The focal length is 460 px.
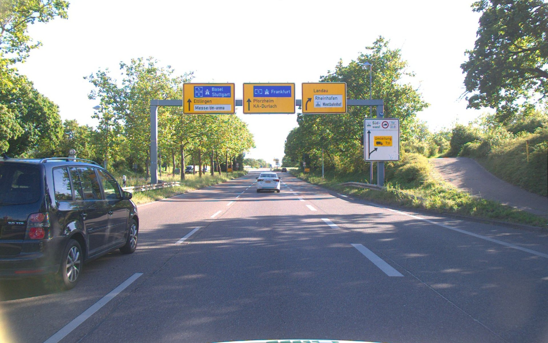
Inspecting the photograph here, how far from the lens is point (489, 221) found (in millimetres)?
15037

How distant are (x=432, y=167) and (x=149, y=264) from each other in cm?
2532

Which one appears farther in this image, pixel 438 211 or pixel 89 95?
pixel 89 95

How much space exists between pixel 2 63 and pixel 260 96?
1738 centimetres

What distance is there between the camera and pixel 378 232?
40.5ft

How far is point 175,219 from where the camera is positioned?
50.1ft

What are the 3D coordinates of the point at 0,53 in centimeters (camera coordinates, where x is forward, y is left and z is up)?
(1478, 891, 351)

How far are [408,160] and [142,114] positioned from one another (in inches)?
847

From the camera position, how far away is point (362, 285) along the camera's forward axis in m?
6.43

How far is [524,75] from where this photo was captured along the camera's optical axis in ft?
57.3

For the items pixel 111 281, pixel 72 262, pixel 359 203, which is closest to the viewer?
pixel 72 262

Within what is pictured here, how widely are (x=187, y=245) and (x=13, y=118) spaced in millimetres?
52250

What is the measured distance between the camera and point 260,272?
7189 mm

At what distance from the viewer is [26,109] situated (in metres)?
59.3

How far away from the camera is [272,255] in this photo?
870 centimetres

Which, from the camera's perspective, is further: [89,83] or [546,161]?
[89,83]

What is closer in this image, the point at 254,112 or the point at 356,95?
the point at 254,112

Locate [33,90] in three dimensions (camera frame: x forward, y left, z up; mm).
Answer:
(61688, 32846, 9978)

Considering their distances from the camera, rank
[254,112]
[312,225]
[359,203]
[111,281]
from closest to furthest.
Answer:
[111,281]
[312,225]
[359,203]
[254,112]

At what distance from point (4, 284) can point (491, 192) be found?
1923 cm

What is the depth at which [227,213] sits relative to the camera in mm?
17329

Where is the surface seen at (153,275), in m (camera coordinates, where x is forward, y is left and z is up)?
(6.91, 1.87, -1.52)

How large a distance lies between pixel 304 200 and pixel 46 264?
2193 centimetres
